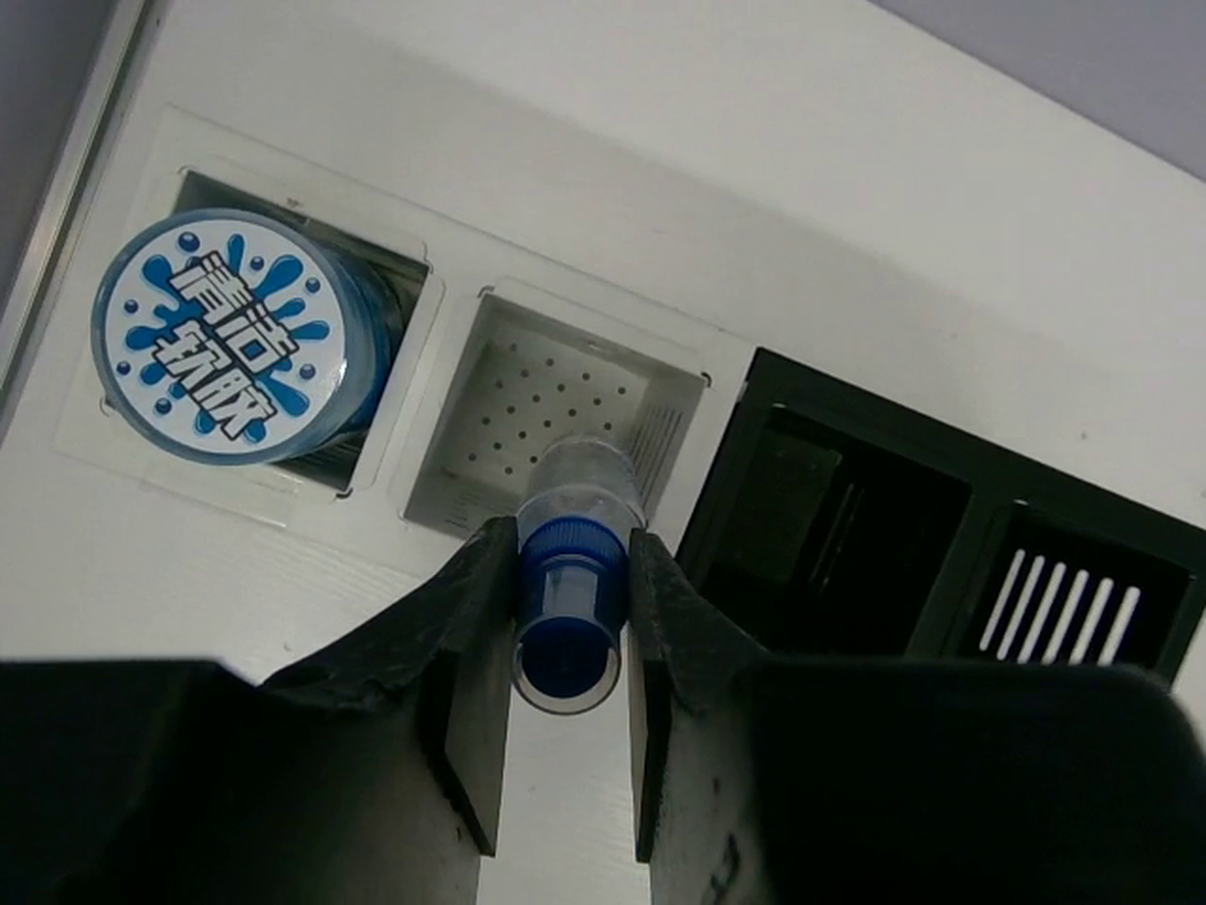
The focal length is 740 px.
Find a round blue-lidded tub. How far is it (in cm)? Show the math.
Position in the image: (245, 340)
Opposite edges: (195, 461), (283, 225)
Apparent span = sqrt((283 - 195)^2 + (461 - 225)^2) = 252 px
Actual span ≈ 6.3 cm
Distance from the camera = focal length * actual span / apparent span = 740 * 6.3 / 252 = 18.5 cm
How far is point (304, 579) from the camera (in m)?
0.352
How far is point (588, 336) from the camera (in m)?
0.231
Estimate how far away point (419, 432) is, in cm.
22.5
